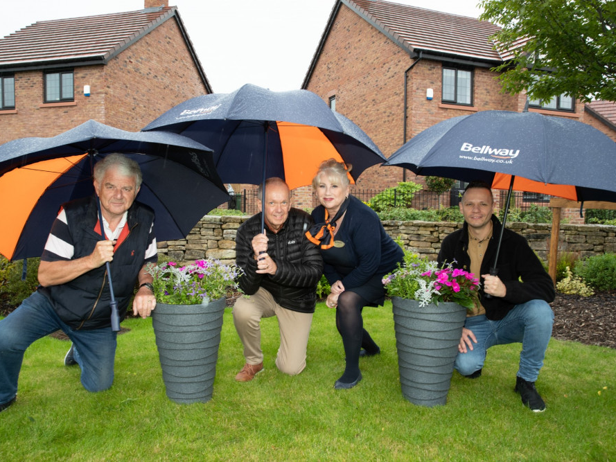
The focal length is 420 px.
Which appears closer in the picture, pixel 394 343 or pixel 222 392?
pixel 222 392

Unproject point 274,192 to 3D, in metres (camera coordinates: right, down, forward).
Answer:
(-0.28, -0.31, 3.45)

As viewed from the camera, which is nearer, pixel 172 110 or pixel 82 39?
pixel 172 110

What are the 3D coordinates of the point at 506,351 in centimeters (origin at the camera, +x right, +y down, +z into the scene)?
(210, 128, 453)

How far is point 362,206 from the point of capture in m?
3.54

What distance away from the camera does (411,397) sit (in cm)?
317

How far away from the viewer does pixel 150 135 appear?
2.57 m

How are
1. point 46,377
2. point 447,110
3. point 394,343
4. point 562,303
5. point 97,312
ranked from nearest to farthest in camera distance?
point 97,312 → point 46,377 → point 394,343 → point 562,303 → point 447,110

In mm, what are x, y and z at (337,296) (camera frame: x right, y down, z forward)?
(248, 552, 3522)

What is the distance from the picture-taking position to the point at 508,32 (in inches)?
238

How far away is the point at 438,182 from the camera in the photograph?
42.6 ft

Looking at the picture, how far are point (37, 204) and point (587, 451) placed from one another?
160 inches

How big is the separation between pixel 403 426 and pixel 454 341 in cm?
69

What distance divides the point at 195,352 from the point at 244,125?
203 cm

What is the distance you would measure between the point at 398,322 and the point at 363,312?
2.99m

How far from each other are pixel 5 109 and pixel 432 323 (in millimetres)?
18058

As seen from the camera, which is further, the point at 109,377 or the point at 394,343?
the point at 394,343

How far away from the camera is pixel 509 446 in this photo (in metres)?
2.66

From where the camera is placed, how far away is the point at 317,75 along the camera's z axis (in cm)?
2039

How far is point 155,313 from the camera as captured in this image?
9.66ft

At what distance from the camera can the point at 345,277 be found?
3648 mm

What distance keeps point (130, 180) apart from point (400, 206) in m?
9.80

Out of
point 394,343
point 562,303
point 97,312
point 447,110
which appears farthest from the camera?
point 447,110
